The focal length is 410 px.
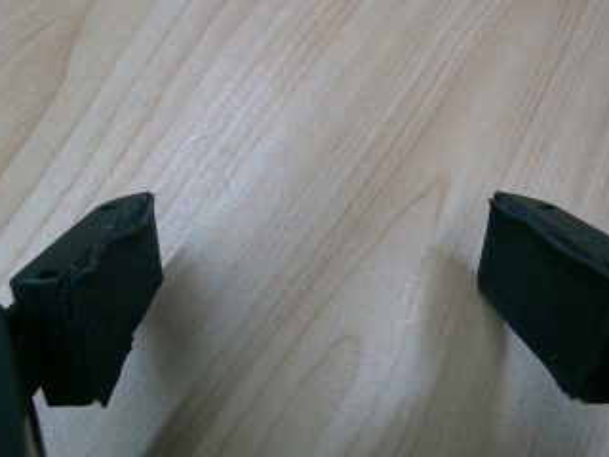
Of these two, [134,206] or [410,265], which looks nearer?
[134,206]

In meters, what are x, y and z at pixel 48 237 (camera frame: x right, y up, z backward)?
(-0.066, -0.002, -0.103)

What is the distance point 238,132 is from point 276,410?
0.244ft

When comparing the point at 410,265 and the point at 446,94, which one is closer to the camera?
the point at 410,265

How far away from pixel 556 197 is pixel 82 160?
0.131 metres

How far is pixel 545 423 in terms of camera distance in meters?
0.091

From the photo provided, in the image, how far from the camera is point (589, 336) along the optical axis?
2.69 inches

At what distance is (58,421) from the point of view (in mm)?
86

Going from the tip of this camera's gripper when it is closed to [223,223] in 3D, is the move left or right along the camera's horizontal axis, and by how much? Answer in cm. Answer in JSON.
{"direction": "left", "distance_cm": 2.8}

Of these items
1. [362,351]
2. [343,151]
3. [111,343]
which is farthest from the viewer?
[343,151]

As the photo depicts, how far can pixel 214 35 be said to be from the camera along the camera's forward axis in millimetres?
133

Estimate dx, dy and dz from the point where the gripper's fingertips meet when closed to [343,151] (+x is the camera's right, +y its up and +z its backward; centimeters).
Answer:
(0.4, 2.8, -0.4)

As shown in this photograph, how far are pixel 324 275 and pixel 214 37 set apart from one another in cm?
8.7

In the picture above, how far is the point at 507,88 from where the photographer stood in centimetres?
12.9

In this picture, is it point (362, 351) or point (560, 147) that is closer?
point (362, 351)

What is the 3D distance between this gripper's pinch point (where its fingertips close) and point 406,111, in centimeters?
4.9

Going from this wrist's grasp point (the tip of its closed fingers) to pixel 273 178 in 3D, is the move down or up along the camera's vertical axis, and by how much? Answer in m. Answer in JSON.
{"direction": "up", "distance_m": 0.020}

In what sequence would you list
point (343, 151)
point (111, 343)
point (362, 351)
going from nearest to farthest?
point (111, 343)
point (362, 351)
point (343, 151)

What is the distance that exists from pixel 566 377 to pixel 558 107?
8.8 cm

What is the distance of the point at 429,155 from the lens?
118 mm

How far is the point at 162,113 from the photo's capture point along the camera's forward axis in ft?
0.393

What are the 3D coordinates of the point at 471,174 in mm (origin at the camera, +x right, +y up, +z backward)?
(46, 15, -116)

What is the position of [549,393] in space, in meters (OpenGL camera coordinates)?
(0.054, -0.037, -0.093)

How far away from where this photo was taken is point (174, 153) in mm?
114

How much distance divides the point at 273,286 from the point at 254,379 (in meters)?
0.022

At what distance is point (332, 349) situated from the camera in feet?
0.313
